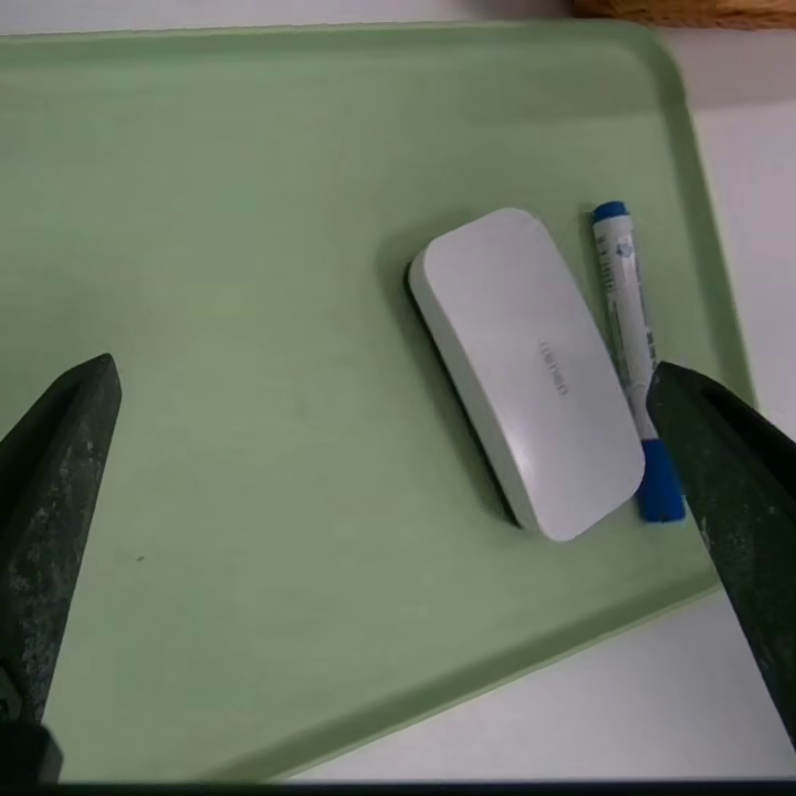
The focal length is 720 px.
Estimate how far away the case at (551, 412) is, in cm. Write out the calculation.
Actual size ≈ 12.9 cm
Opposite edges: (465, 225), (600, 519)
Size in the image = √((600 - 465)² + (519 - 225)²) = 324 px
Distance = focal length × actual size / size in the image = 720 × 12.9 / 324 = 28.7 cm
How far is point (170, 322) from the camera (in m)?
0.26
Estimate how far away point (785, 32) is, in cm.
39.0
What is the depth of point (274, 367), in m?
0.27
